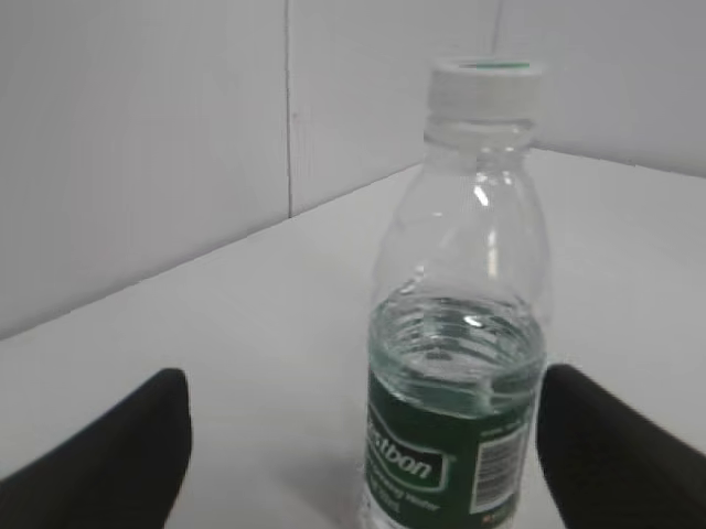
point x=537, y=359 z distance from camera:
174 millimetres
point x=670, y=47 distance to camera:
632 millimetres
camera-to-bottle near x=457, y=364 distance:
165 millimetres
point x=619, y=422 observed depth:
92 millimetres
distance camera to point x=252, y=274:
411 millimetres
range the bottle near x=457, y=364 to point x=537, y=359:
29 millimetres
